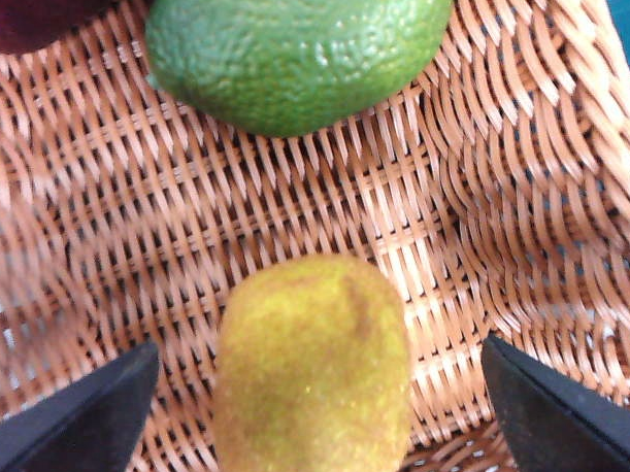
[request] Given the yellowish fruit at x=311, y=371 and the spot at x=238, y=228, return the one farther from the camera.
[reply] spot at x=238, y=228
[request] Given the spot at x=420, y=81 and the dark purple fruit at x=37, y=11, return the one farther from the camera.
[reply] spot at x=420, y=81
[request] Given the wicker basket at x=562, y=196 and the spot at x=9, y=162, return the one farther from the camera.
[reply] spot at x=9, y=162
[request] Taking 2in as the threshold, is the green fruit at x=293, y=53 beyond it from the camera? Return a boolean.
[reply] true
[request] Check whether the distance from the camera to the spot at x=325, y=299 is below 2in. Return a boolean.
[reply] false
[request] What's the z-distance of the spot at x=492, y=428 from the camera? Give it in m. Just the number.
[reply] 0.160
